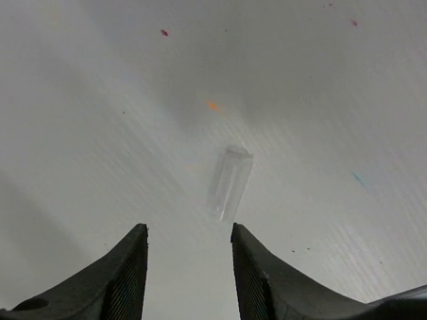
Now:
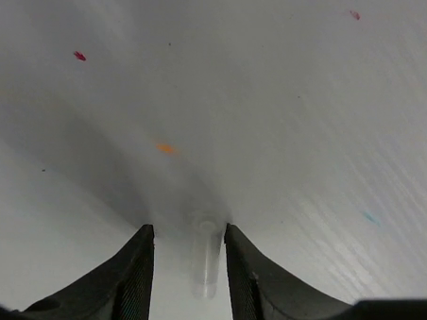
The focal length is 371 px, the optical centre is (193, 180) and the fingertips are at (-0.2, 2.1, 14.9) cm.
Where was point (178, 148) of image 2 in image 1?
[221, 108]
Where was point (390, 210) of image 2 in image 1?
[374, 174]
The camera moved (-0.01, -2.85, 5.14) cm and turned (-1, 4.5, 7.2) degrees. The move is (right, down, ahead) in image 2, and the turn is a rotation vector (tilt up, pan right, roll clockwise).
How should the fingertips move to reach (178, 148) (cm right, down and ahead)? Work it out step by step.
In image 1: (221, 108)
Lens distortion: small
With the camera's turn undone = (221, 108) rotated by (1, -4.5, -7.2) degrees = (182, 100)
Parallax in y = 100 − 148 = -48 px
Pixels from centre = 100 − 180 = -80 px
Depth = (focal length × move down − pixels from centre × move ahead) / parallax = (371 × (-2.85) − (-80) × 5.14) / (-48) = (-1057.35 − (-411.2)) / (-48) = -646.15 / (-48) = 13.5 cm
Right of the camera = (x − centre x) × depth / focal length = (178 − 193) × 13.5 / 371 = -0.5 cm
Down from the camera = (y − centre y) × depth / focal length = (148 − 180) × 13.5 / 371 = -1.2 cm
Offset = (right, down, depth) − fingertips = (-0.5, -1.2, 13.5) − (-0.2, 2.1, 14.9) = (-0.3, -3.3, -1.4) cm
Between the fingers? no
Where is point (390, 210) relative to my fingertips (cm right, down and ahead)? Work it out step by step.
In image 1: (374, 174)
Lens distortion: small
With the camera's turn undone = (374, 174) rotated by (1, -4.5, -7.2) degrees = (337, 148)
Parallax in y = 148 − 210 = -62 px
Pixels from centre = 148 − 180 = -32 px
Depth = (focal length × move down − pixels from centre × move ahead) / parallax = (371 × (-2.85) − (-32) × 5.14) / (-62) = (-1057.35 − (-164.48)) / (-62) = -892.87 / (-62) = 14.4 cm
Right of the camera = (x − centre x) × depth / focal length = (390 − 193) × 14.4 / 371 = 7.6 cm
Down from the camera = (y − centre y) × depth / focal length = (210 − 180) × 14.4 / 371 = 1.2 cm
Offset = (right, down, depth) − fingertips = (7.6, 1.2, 14.4) − (-0.2, 2.1, 14.9) = (7.8, -0.9, -0.5) cm
Between the fingers? no
